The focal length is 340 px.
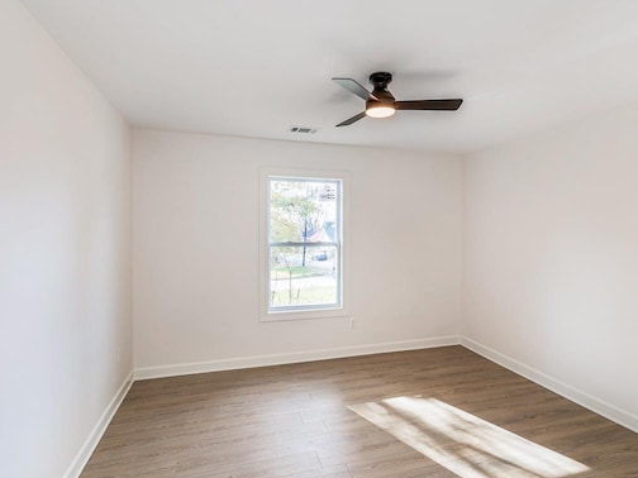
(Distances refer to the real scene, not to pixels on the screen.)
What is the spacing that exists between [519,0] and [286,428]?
3.00m

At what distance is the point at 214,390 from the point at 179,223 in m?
1.71

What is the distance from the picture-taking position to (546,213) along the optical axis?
3275 millimetres

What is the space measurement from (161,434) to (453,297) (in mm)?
3616

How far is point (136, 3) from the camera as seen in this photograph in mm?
1554

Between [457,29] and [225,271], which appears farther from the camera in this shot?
[225,271]

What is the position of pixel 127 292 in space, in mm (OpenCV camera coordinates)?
(-1825, 513, 3356)

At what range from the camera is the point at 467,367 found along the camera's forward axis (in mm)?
3784

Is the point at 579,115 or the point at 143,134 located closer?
the point at 579,115

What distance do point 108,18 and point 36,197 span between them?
92cm

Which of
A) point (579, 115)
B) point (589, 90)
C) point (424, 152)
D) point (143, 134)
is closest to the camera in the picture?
point (589, 90)

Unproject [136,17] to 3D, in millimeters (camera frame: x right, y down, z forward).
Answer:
(-861, -1052, 1655)

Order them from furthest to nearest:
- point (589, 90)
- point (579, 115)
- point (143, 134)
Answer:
point (143, 134), point (579, 115), point (589, 90)

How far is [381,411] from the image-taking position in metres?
2.88

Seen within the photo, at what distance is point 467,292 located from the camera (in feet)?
14.6

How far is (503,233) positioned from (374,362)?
2103 millimetres

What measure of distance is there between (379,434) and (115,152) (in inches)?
123

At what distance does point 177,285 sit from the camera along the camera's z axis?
366 cm

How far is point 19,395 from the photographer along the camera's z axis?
61.7 inches

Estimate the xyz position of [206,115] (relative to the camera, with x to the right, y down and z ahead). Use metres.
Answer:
(-0.98, -1.09, 3.06)

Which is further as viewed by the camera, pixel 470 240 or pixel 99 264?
pixel 470 240

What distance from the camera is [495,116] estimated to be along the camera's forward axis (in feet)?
9.75

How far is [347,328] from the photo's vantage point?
13.6 ft
